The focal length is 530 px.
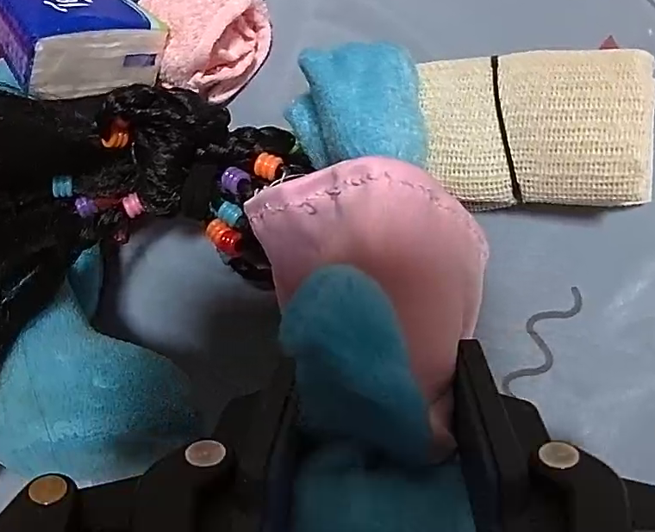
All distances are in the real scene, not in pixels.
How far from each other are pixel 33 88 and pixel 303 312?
12.1 centimetres

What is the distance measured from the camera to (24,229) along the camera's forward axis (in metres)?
0.132

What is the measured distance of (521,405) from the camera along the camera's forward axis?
0.295 ft

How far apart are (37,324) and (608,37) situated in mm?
194

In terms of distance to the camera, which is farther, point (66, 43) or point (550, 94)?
point (66, 43)

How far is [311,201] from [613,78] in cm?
8.4

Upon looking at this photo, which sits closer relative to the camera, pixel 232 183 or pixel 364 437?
pixel 364 437

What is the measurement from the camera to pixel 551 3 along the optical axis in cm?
15.7

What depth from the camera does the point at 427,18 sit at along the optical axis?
17.2cm

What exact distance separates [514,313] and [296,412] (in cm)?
7.2

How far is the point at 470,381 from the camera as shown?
0.310ft

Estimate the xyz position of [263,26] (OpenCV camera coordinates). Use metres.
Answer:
(-0.026, -0.091, 0.187)

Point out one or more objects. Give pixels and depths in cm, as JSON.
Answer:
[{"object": "tissue packet", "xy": [74, 34], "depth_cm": 14.2}, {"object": "blue plush toy", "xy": [358, 516], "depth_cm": 8.0}, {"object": "blue cloth", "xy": [358, 103], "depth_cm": 12.6}, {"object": "cream rolled bandage", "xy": [548, 129], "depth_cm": 12.0}, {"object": "rolled pink towel", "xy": [212, 34], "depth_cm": 16.6}]

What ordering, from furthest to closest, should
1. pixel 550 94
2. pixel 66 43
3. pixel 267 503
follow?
pixel 66 43 > pixel 550 94 > pixel 267 503

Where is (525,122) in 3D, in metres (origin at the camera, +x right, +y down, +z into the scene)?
(0.049, -0.036, 0.123)

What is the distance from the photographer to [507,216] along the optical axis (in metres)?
0.144

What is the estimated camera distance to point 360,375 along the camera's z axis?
8.8 centimetres

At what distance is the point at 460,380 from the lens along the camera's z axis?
96 millimetres
